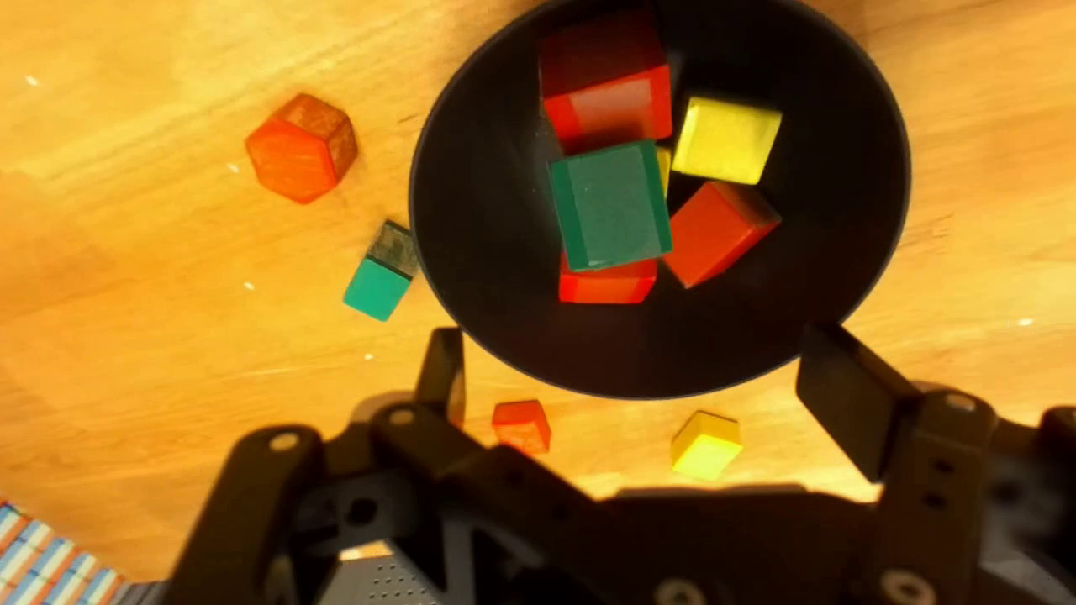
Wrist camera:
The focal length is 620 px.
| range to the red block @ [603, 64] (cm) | 19.7 |
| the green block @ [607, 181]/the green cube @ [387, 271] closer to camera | green block |
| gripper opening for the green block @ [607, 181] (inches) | 1.4 |
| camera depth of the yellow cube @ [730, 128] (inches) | 8.7 |
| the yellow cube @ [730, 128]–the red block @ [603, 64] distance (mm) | 55 |
